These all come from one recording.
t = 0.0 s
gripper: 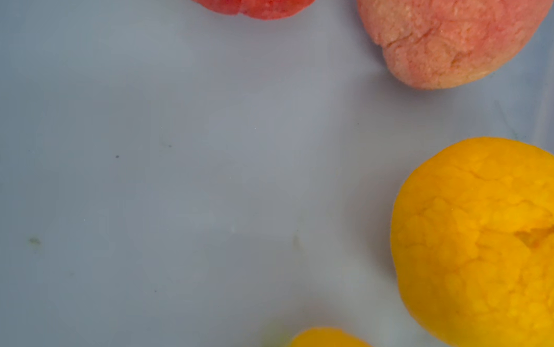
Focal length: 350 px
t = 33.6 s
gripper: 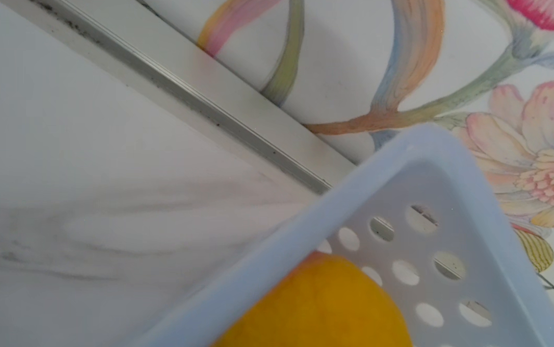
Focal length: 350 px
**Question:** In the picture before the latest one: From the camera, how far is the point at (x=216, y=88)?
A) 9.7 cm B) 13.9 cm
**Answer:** B

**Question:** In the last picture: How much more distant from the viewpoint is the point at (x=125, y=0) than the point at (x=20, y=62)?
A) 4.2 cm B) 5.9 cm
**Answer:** A

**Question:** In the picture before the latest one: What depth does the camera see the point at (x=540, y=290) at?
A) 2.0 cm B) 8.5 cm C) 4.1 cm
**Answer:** B

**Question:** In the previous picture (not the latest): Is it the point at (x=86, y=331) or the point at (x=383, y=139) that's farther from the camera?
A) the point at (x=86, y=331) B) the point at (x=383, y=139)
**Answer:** B

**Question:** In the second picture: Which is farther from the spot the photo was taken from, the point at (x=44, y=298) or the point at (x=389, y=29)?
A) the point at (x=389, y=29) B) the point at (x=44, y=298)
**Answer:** A

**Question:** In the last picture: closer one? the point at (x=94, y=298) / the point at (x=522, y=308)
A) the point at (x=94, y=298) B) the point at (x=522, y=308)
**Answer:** B

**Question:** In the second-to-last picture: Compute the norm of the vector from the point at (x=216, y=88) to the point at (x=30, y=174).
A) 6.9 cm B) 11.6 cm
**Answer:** A

